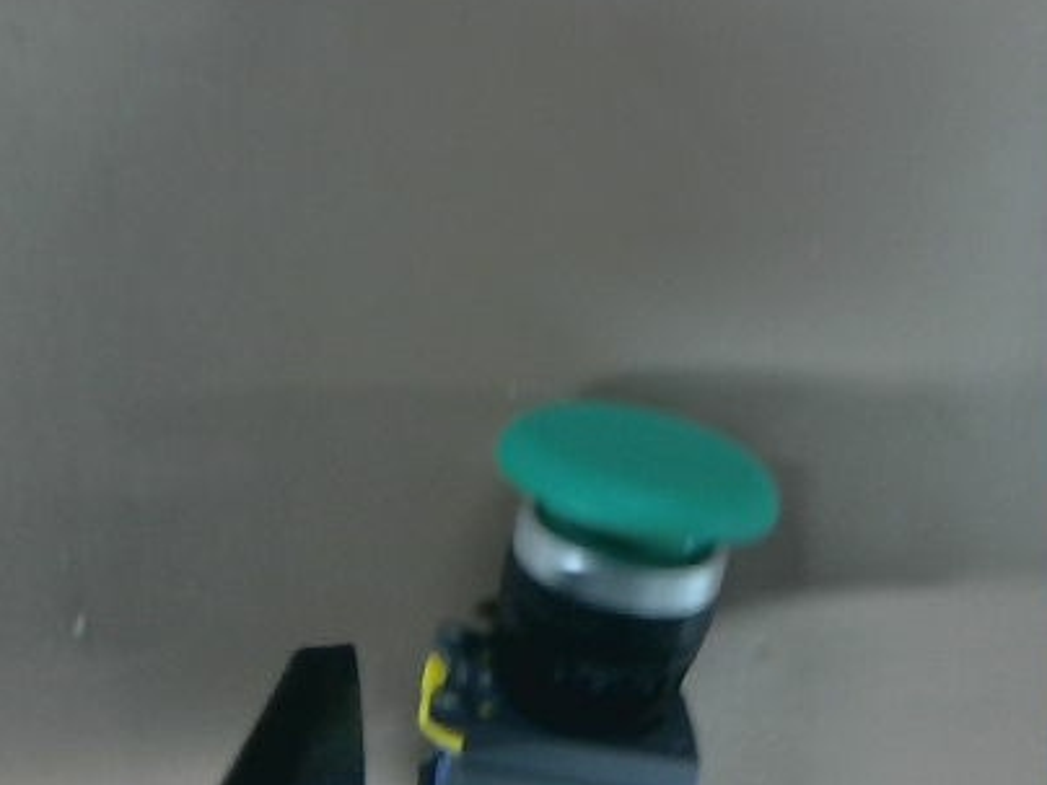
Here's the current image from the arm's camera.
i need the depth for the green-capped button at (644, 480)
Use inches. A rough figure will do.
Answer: 7 inches
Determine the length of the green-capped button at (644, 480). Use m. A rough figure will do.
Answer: 0.04 metres
